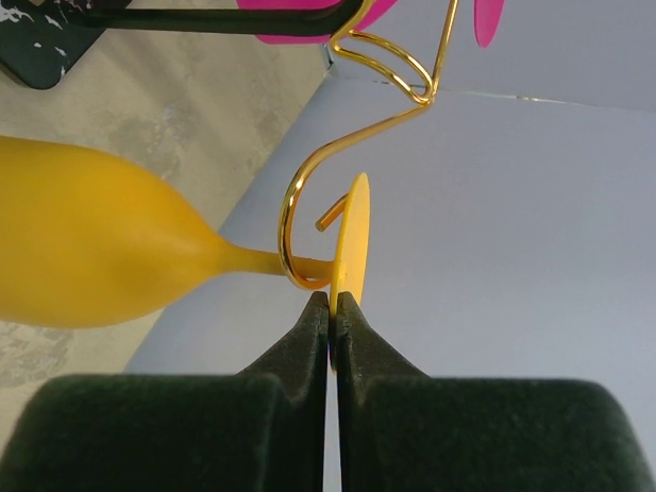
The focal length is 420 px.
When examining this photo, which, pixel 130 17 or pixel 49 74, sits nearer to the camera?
pixel 130 17

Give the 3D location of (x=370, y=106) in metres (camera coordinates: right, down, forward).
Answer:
(0.064, -0.210, 0.630)

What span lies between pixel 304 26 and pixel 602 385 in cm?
38.5

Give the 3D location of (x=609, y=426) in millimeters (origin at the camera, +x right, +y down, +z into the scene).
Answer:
(22, 14, 31)

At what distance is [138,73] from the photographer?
38.4 centimetres

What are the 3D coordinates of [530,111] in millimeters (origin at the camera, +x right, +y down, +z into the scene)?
(268, -179, 546)

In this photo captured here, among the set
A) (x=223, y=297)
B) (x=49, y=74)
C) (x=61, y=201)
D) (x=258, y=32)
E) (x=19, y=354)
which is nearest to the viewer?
(x=61, y=201)

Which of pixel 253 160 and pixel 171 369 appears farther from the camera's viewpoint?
pixel 253 160

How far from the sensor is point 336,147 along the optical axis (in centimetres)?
15.4

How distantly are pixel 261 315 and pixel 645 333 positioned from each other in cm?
39.4

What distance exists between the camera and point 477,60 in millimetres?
542

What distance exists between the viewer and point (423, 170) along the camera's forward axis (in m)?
0.54

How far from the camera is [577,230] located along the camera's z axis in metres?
0.45

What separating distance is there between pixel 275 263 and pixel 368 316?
1.052 ft

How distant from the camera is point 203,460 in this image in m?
0.03

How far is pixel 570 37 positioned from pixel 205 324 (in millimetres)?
539

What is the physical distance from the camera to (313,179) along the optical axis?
58.4 centimetres

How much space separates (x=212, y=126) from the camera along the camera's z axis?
0.48m

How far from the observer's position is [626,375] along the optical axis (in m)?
0.37

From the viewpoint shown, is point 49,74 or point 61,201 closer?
point 61,201

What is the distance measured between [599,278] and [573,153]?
0.17 metres

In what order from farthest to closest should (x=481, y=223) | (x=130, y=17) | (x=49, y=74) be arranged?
(x=481, y=223)
(x=49, y=74)
(x=130, y=17)

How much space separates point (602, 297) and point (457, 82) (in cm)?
34.8
